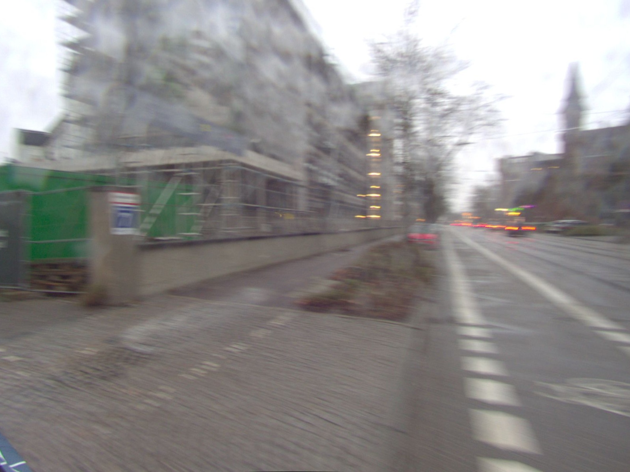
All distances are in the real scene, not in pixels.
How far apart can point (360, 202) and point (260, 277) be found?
208 feet

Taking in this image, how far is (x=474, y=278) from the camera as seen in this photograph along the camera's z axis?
1052cm

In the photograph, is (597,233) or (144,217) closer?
(144,217)

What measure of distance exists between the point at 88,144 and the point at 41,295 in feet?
91.7

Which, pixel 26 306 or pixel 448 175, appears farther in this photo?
pixel 448 175

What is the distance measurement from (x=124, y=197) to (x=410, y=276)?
22.4 ft

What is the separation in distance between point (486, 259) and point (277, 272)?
9.33 meters

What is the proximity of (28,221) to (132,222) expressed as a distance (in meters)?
2.35

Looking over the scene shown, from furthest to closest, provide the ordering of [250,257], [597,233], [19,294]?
[597,233] → [250,257] → [19,294]

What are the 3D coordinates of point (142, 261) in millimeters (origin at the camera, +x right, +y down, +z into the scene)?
(-3149, 461, 7050)

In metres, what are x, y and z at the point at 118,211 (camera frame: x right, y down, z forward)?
(-3.25, -0.39, 6.37)

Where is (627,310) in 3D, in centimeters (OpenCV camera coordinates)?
(487, 114, 637)

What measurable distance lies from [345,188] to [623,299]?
48.5m

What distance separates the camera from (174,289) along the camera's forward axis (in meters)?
7.97

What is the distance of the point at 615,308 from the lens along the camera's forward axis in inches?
259

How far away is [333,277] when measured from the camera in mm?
10060

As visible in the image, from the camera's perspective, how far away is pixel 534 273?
10794 mm

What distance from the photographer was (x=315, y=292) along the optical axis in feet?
25.7

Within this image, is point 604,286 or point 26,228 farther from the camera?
point 604,286

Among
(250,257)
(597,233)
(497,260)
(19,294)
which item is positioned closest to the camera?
(19,294)

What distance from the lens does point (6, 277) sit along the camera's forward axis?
7238mm

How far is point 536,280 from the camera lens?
9.82 m

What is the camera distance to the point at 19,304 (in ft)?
21.2
